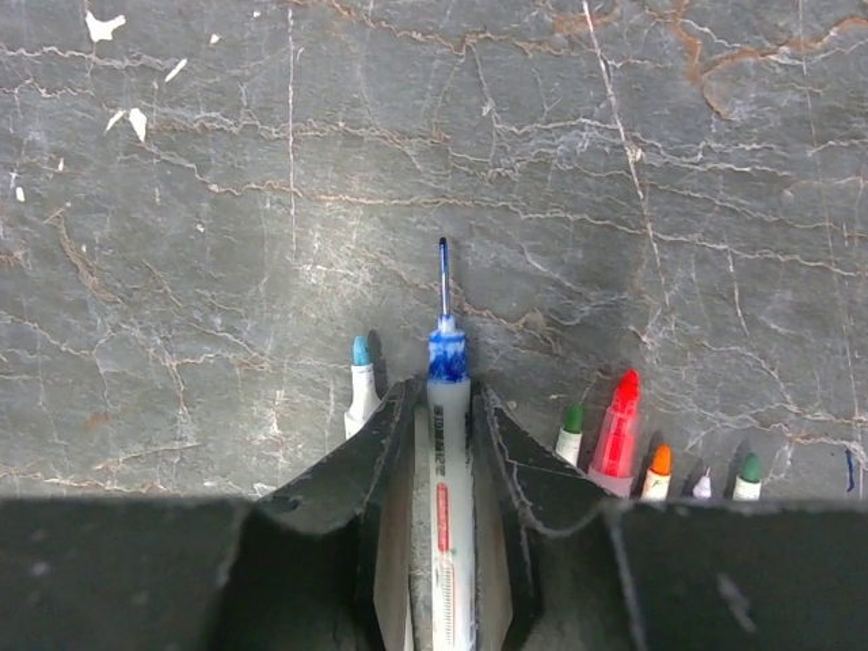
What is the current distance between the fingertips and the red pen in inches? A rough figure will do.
Approximately 2 in
